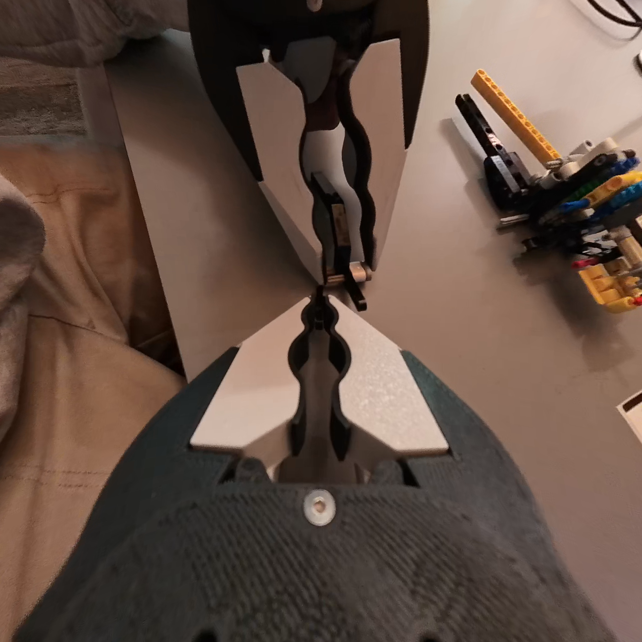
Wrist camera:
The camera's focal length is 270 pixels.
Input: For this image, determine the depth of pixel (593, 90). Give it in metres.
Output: 0.270 metres.
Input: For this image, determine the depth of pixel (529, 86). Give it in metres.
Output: 0.257 metres.
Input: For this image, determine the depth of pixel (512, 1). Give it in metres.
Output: 0.300 metres.
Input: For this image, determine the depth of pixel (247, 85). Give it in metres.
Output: 0.110 metres.
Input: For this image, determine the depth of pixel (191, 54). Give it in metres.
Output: 0.209 metres.
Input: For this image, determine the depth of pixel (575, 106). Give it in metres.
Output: 0.258 metres.
